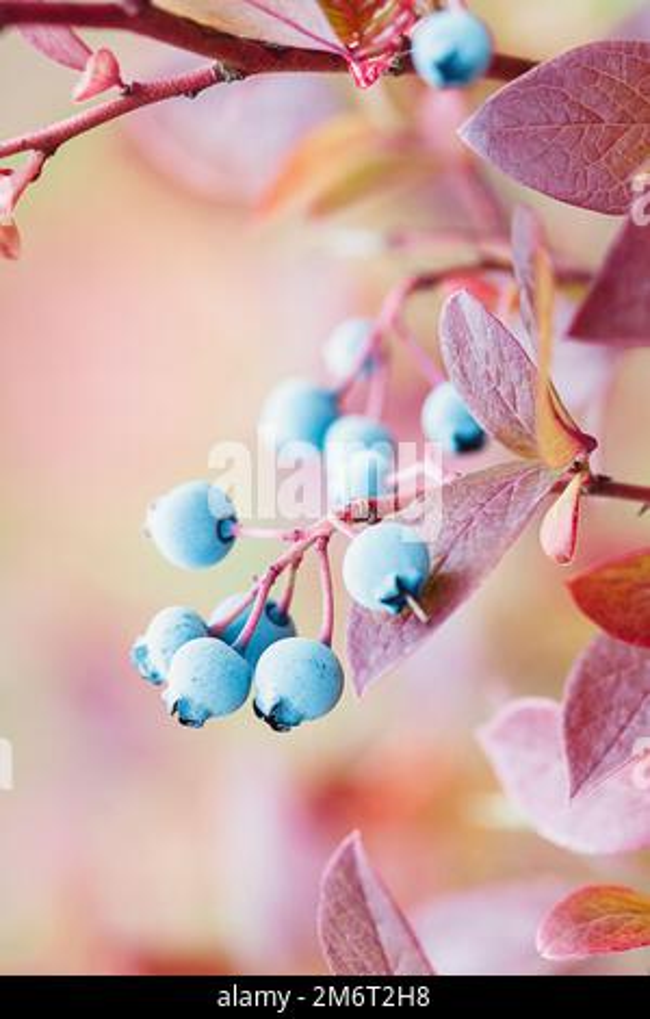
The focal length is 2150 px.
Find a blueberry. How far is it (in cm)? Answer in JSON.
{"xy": [295, 684], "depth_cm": 24.5}
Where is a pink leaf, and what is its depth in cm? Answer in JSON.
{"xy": [460, 558], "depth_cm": 24.0}
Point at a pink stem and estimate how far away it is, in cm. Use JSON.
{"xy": [326, 590], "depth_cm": 25.2}
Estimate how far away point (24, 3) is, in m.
0.222
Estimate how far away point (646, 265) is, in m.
0.235
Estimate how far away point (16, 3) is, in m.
0.222
